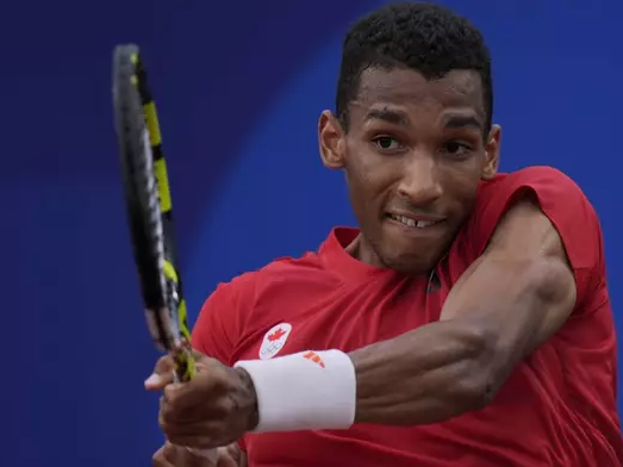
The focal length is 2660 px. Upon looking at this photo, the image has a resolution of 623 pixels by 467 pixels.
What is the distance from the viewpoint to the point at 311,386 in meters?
3.94

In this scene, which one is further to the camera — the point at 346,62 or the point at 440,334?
the point at 346,62

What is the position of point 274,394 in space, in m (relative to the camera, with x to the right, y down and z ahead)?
(-0.05, 0.24, 3.88)

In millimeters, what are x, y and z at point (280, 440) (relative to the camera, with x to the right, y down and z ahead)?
(-57, 382, 4918)

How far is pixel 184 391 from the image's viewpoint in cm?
372

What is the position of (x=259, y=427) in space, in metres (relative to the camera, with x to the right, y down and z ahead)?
(-0.08, 0.28, 3.90)

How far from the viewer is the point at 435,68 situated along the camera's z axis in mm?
4736

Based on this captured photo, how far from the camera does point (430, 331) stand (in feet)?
13.4

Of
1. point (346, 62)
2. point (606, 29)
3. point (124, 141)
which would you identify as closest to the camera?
point (124, 141)

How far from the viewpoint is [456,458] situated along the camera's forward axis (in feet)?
15.2

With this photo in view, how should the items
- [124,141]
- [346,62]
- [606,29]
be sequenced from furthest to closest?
[606,29]
[346,62]
[124,141]

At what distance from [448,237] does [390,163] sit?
7.1 inches

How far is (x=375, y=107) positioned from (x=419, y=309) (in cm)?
39

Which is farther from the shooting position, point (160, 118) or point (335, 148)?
point (160, 118)

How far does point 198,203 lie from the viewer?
7.96 meters

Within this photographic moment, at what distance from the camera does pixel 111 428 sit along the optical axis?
7960mm

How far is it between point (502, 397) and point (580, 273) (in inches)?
10.6

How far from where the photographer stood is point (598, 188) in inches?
284

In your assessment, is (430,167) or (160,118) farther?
(160,118)

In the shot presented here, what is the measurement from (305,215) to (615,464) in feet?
9.59

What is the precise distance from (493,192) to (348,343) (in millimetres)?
399

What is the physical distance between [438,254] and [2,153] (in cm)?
335

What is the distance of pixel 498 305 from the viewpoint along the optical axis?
4264mm
